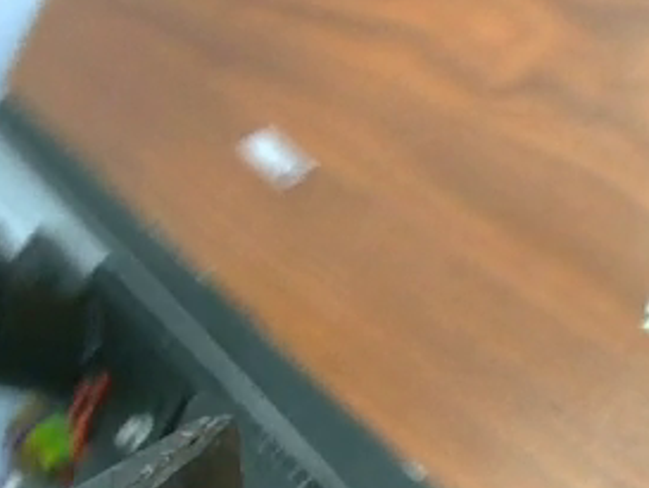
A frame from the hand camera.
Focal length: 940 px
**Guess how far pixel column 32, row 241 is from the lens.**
24.7 in

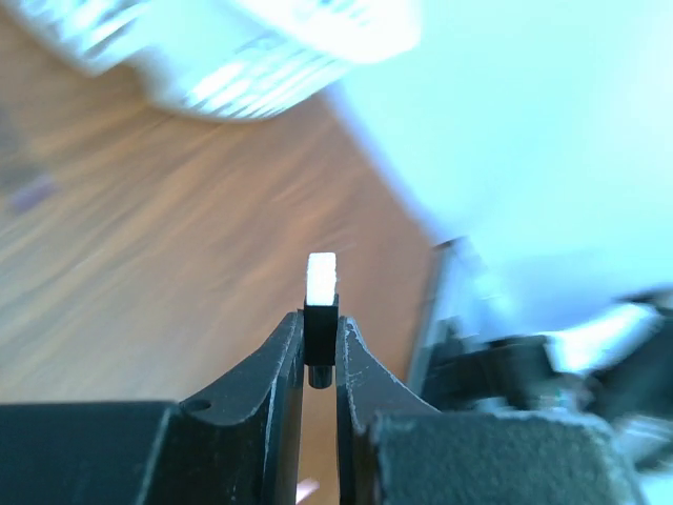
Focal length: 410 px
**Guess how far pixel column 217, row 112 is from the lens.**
16.0 in

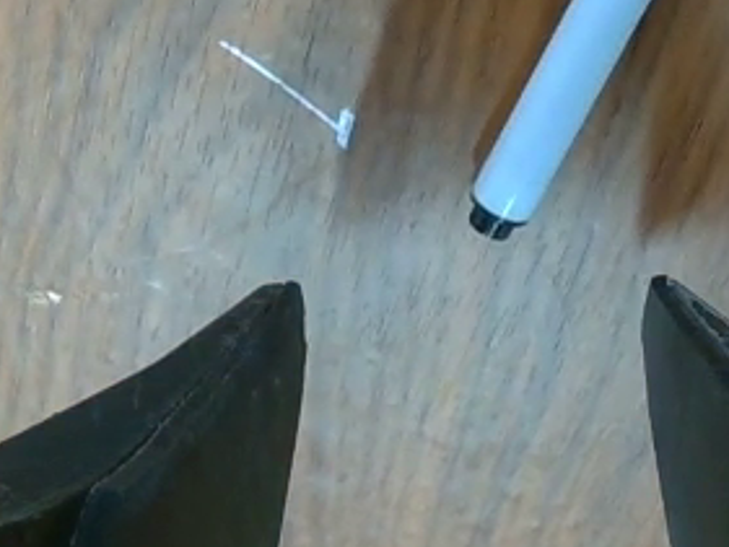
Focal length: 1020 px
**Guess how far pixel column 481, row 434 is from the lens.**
7.4 in

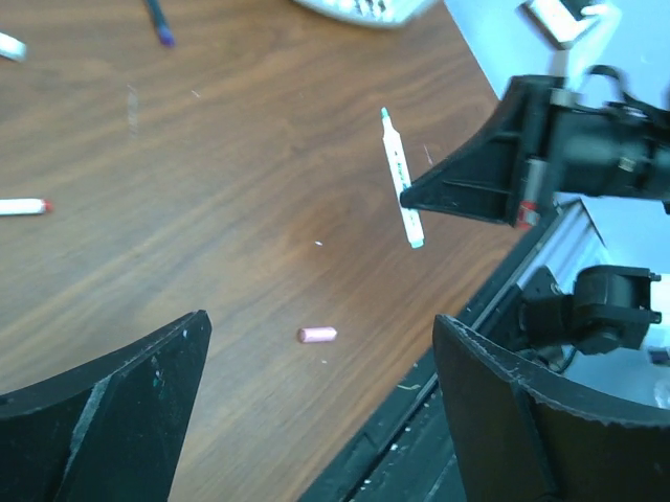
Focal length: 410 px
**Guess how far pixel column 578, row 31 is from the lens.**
9.9 in

